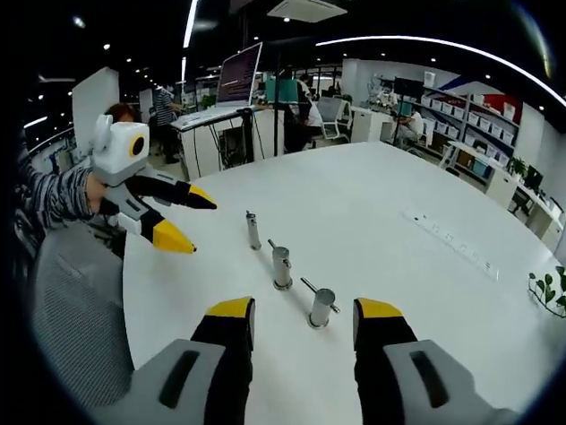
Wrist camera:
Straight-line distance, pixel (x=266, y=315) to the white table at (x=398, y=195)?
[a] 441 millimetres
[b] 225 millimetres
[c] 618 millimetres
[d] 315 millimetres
[a]
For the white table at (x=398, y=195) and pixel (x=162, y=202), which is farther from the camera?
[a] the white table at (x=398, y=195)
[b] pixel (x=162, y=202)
[a]
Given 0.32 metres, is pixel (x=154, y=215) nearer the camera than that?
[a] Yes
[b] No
[a]
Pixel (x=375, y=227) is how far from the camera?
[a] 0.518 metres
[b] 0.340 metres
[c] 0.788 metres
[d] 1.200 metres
[b]
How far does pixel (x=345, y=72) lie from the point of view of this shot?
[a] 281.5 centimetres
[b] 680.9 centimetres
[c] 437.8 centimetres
[c]
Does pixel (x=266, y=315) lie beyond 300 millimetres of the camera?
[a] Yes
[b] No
[b]
